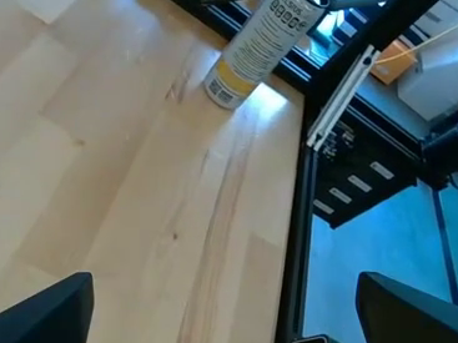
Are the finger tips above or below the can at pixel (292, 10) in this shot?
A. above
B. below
B.

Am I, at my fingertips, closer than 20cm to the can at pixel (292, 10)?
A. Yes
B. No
B.

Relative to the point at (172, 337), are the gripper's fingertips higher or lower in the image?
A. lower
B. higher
B.

